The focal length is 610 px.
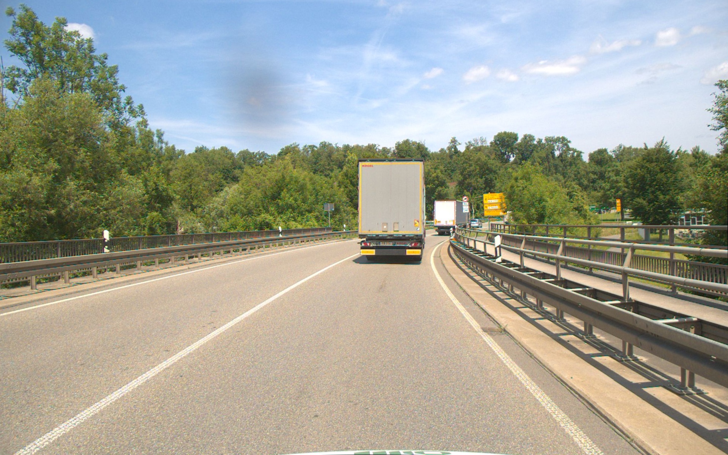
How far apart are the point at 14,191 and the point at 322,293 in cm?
1357

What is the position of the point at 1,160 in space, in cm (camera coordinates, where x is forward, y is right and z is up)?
(2308, -1388, 226)

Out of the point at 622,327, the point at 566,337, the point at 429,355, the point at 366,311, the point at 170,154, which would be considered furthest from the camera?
the point at 170,154

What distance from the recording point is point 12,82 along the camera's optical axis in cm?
2664

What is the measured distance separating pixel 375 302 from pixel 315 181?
48919mm

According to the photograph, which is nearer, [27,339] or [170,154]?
[27,339]

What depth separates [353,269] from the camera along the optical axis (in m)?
20.7

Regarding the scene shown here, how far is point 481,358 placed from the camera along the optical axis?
7.27m

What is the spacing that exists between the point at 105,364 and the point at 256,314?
3802 mm

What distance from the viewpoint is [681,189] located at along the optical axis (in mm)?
18485

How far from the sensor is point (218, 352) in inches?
290

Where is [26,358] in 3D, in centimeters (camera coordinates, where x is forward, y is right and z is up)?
(695, -389, -145)

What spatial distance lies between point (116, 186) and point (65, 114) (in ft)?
11.1

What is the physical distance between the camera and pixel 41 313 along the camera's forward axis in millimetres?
10409

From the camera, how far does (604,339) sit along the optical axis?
7.78 metres

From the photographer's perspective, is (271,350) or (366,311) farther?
(366,311)

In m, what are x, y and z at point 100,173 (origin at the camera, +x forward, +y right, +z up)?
(27.20, -11.98, 2.11)

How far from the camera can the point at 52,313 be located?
10.4 m

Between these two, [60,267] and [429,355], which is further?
[60,267]

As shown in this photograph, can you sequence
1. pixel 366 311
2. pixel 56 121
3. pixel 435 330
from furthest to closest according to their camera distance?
pixel 56 121
pixel 366 311
pixel 435 330

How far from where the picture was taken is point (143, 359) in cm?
706

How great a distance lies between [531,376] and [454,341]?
1.85m

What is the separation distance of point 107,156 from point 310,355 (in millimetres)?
21661
